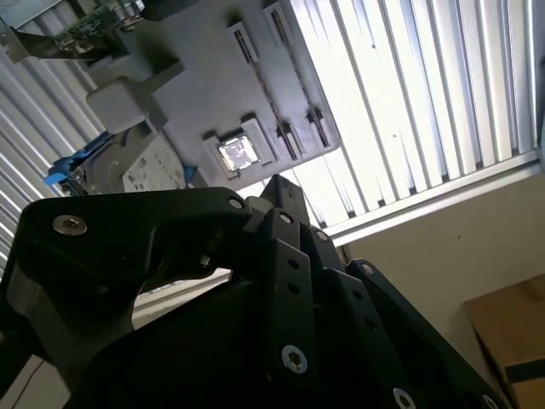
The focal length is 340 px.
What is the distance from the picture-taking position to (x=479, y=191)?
0.411m

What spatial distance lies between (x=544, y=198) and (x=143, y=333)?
0.624 metres

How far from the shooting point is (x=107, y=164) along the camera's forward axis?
25.9cm

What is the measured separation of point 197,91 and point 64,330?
0.307 meters

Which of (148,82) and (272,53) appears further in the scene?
(272,53)

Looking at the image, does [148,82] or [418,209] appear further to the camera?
[418,209]

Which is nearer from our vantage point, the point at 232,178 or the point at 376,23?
the point at 376,23

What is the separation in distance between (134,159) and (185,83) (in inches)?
3.87

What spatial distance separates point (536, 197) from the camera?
507 millimetres

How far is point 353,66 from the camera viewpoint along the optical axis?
0.336 meters

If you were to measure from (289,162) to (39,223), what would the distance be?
32.0 cm

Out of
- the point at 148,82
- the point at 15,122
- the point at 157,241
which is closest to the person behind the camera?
the point at 157,241

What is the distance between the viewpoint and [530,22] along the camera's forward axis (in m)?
0.316

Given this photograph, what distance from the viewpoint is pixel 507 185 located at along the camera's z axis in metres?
0.431

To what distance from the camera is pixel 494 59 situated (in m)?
0.333

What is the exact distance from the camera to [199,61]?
12.79 inches

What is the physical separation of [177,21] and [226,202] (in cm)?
26.8

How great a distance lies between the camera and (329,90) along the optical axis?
348mm

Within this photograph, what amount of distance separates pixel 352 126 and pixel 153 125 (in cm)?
20.8

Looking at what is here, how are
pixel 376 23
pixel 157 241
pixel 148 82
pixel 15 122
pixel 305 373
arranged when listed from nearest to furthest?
pixel 305 373 < pixel 157 241 < pixel 148 82 < pixel 376 23 < pixel 15 122

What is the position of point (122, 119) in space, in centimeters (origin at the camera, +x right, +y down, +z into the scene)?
(-9.8, -5.5, 21.8)

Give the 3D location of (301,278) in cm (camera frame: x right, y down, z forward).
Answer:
(0.7, 1.9, 8.6)

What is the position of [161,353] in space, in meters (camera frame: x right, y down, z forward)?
(-0.020, 0.027, 0.060)
